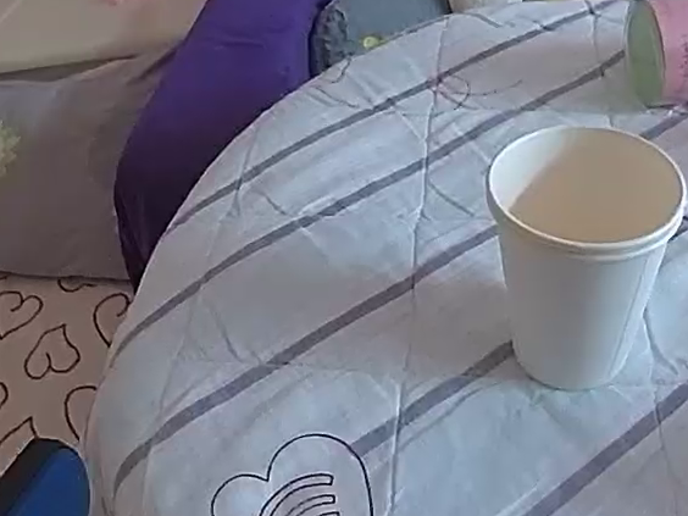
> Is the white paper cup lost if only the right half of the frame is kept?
No.
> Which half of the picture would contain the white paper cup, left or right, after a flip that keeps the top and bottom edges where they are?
Left.
